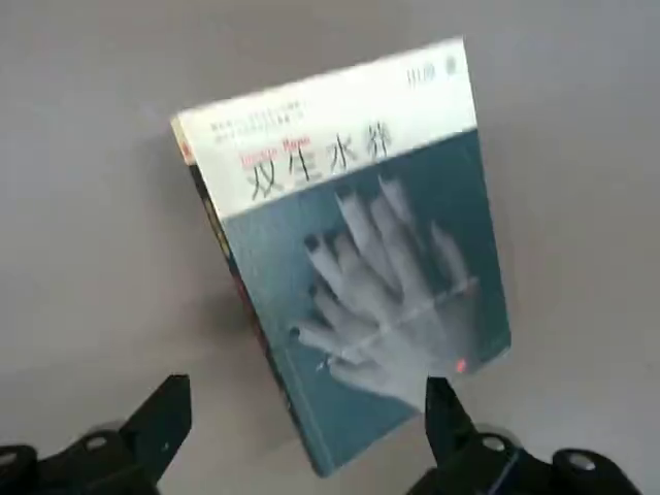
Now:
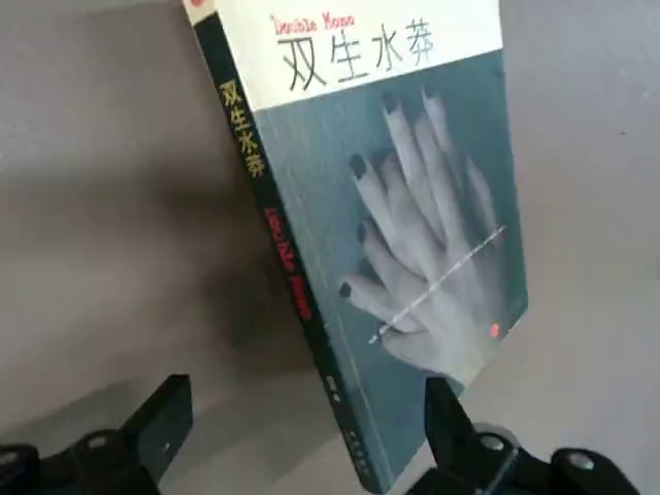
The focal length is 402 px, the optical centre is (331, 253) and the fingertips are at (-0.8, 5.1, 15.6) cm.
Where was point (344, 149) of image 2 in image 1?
[299, 231]
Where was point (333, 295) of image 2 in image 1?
[283, 336]
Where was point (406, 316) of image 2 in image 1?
[355, 351]
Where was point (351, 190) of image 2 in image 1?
[304, 260]
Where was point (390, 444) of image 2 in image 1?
[333, 444]
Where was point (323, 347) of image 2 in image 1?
[276, 371]
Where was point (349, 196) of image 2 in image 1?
[301, 264]
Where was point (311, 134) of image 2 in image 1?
[269, 226]
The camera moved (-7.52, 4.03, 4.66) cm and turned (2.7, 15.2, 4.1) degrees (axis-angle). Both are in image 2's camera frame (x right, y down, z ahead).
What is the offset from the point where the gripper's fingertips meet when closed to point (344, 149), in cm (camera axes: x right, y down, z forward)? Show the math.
In image 1: (299, 231)
Lens distortion: small
With the camera's turn undone = (299, 231) rotated by (-2.7, -15.2, -4.1) degrees = (186, 256)
Parallax in x = 186 - 344 = -158 px
Pixels from centre = 186 - 331 = -145 px
Depth = (focal length · move right - pixels from centre · move ahead) / parallax = (402 · (-7.52) - (-145) · 4.66) / (-158) = (-3023.04 - (-675.7)) / (-158) = -2347.34 / (-158) = 14.9 cm
Right of the camera = (x - centre x) · depth / focal length = (344 - 331) · 14.9 / 402 = 0.5 cm
Down from the camera = (y - centre y) · depth / focal length = (149 - 253) · 14.9 / 402 = -3.9 cm
From the fingertips = (right, down, depth) - fingertips = (0.5, -3.9, 14.9) - (-0.8, 5.1, 15.6) = (1.3, -9.0, -0.7) cm
Between the fingers? no
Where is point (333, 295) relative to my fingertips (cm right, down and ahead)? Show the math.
In image 1: (283, 336)
Lens distortion: small
With the camera's turn undone = (283, 336) rotated by (-2.7, -15.2, -4.1) degrees = (175, 370)
Parallax in x = 175 - 333 = -158 px
Pixels from centre = 175 - 331 = -156 px
Depth = (focal length · move right - pixels from centre · move ahead) / parallax = (402 · (-7.52) - (-156) · 4.66) / (-158) = (-3023.04 - (-726.96)) / (-158) = -2296.08 / (-158) = 14.5 cm
Right of the camera = (x - centre x) · depth / focal length = (333 - 331) · 14.5 / 402 = 0.1 cm
Down from the camera = (y - centre y) · depth / focal length = (295 - 253) · 14.5 / 402 = 1.5 cm
From the fingertips = (right, down, depth) - fingertips = (0.1, 1.5, 14.5) - (-0.8, 5.1, 15.6) = (0.9, -3.6, -1.1) cm
Between the fingers? no
